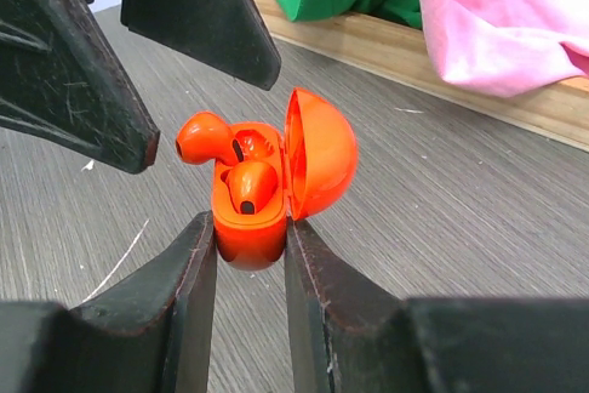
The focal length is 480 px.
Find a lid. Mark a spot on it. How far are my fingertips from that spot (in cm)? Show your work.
Where the fingertips would meet: at (250, 225), depth ≈ 14.9 cm
Lid: at (321, 151), depth ≈ 11.9 cm
Forward = object depth − fingertip depth = 11.9 − 14.9 = -3.0 cm
Right of the fingertips ≈ 1.8 cm
Down from the fingertips ≈ -2.2 cm
Total distance = √(forward² + right² + down²) = √((-3.0)² + 1.8² + (-2.2)²) = 4.1 cm
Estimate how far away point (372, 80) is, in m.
0.467
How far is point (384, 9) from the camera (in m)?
0.512
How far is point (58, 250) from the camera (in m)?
0.361
